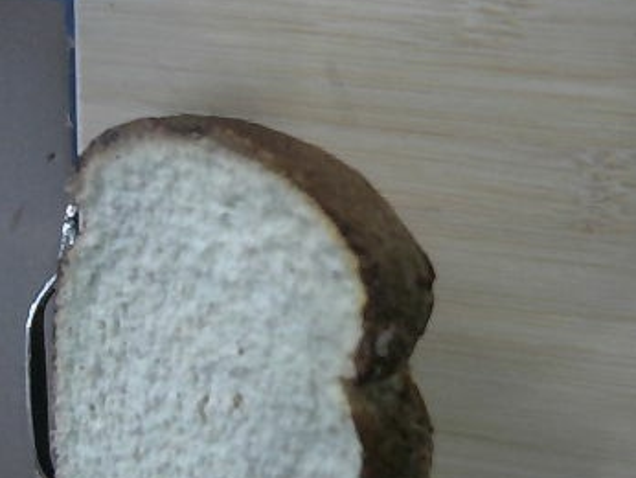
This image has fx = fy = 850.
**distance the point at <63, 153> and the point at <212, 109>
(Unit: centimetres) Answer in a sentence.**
The point at <63, 153> and the point at <212, 109> sit about 4.8 cm from each other.

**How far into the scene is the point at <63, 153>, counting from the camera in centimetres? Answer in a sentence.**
The point at <63, 153> has a depth from the camera of 22.7 cm.

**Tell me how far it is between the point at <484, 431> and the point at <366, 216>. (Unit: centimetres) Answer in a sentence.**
As the crow flies, the point at <484, 431> to the point at <366, 216> is 8.8 cm.

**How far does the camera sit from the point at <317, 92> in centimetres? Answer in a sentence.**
From the lens, the point at <317, 92> is about 20.0 cm away.

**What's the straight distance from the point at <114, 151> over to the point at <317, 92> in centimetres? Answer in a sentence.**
Measured point to point, the point at <114, 151> and the point at <317, 92> are 5.2 cm apart.

